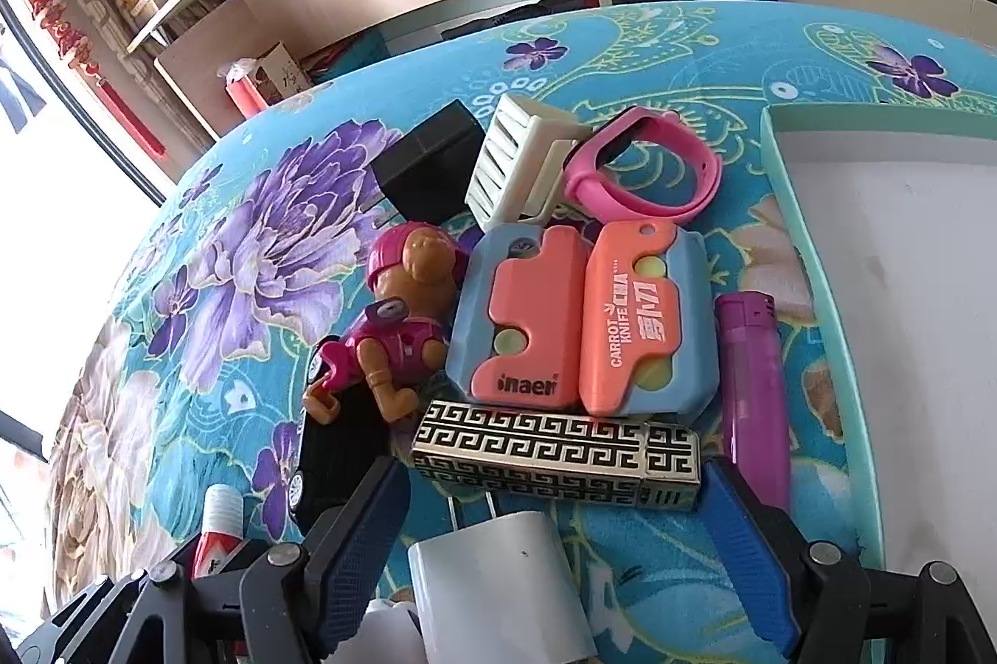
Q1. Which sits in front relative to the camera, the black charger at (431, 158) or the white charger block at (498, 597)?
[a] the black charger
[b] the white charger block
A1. [b] the white charger block

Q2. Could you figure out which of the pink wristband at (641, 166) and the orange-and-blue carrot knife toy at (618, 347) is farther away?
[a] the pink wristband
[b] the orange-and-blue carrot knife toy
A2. [a] the pink wristband

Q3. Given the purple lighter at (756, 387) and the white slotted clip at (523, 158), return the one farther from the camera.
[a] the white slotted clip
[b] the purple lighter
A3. [a] the white slotted clip

